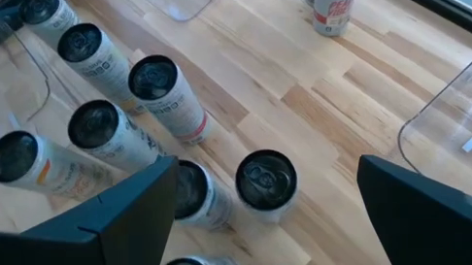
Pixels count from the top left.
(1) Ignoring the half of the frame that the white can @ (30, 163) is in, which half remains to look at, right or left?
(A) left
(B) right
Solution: B
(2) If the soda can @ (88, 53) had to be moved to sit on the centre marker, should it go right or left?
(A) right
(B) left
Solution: A
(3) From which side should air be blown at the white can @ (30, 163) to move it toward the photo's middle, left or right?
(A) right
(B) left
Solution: B
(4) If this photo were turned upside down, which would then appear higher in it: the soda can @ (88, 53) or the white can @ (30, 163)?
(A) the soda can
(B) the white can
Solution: B
